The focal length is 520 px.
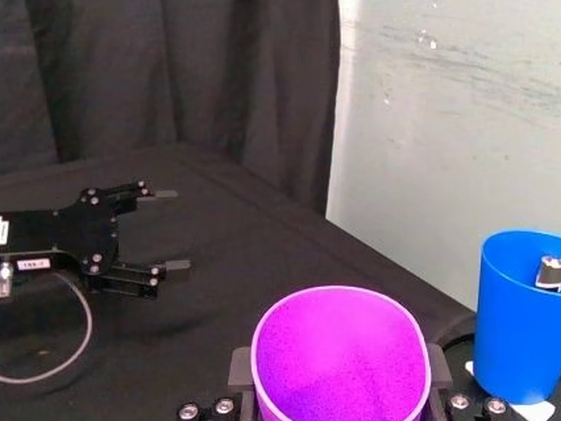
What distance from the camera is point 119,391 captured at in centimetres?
41.3

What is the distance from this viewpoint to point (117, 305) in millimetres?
509

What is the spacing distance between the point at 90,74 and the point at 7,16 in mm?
135

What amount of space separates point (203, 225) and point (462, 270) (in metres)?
0.479

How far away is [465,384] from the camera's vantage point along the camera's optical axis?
0.977 ft

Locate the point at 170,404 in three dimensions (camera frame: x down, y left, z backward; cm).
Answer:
(14.9, 8.4, -40.3)

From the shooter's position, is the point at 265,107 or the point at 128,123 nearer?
the point at 128,123

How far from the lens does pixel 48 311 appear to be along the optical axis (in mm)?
497

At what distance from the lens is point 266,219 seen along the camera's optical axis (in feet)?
2.208

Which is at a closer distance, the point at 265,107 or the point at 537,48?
the point at 537,48

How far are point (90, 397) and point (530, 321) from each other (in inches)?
12.77

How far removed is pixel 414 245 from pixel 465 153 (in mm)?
222

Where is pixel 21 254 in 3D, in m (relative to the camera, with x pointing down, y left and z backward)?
(0.031, 0.184, -0.374)

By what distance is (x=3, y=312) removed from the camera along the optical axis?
0.492m

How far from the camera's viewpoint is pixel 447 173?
857 millimetres

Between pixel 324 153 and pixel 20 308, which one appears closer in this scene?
pixel 20 308

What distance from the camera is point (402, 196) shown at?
3.133ft

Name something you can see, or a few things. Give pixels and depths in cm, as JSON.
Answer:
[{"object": "blue cup", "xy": [536, 324], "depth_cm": 24.8}, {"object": "purple cup", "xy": [340, 375], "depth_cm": 17.2}]
